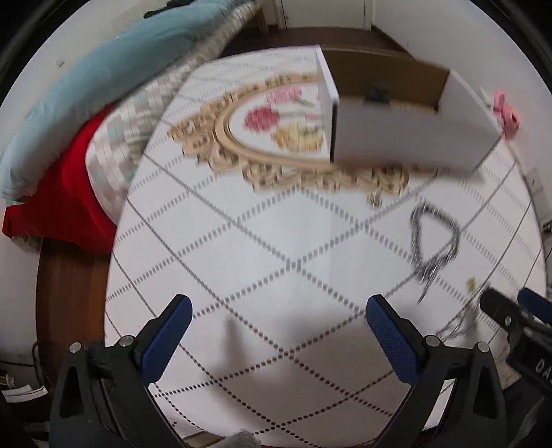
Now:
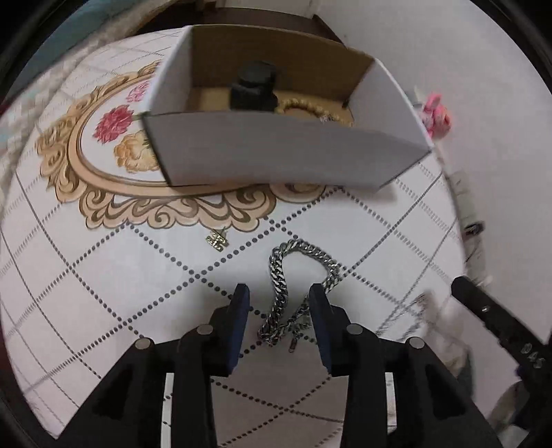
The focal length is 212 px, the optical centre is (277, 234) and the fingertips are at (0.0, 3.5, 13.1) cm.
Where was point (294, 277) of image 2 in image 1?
[428, 232]
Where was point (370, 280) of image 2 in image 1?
[475, 241]
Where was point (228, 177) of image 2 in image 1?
[376, 155]
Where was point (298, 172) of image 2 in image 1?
[421, 155]
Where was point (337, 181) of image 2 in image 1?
[445, 163]
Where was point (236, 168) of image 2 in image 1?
[384, 147]
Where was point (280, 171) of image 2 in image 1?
[410, 153]
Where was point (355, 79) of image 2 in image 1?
[440, 88]
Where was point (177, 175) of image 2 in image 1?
[340, 152]
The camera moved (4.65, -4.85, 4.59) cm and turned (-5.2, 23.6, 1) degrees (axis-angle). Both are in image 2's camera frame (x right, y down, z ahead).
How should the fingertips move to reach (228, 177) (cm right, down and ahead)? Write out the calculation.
In image 1: (376, 155)
Lens distortion: too large to triangulate
Depth ≈ 13.1 cm
Right of the camera ≈ -3.2 cm
Down from the camera ≈ -3.7 cm
Offset = (right, down, depth) − fingertips = (-3.2, -3.7, 13.1) − (0.0, 3.5, 13.1) = (-3.2, -7.2, 0.0) cm
Would the fingertips close on that exact spot? no
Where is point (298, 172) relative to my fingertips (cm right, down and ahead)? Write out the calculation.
In image 1: (421, 155)
Lens distortion: too large to triangulate
Depth ≈ 13.5 cm
Right of the camera ≈ 1.4 cm
Down from the camera ≈ -4.1 cm
Offset = (right, down, depth) − fingertips = (1.4, -4.1, 13.5) − (0.0, 3.5, 13.1) = (1.4, -7.6, 0.4) cm
Would the fingertips close on that exact spot? no
